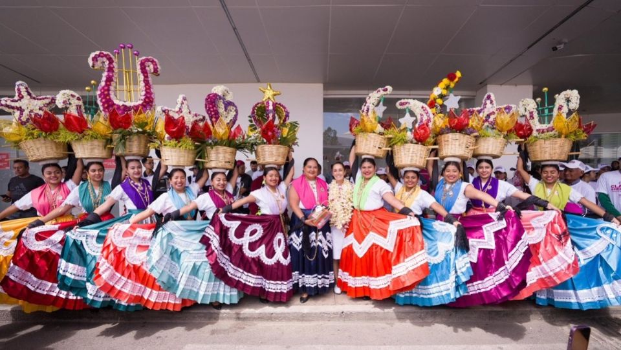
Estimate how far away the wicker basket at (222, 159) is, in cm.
366.2
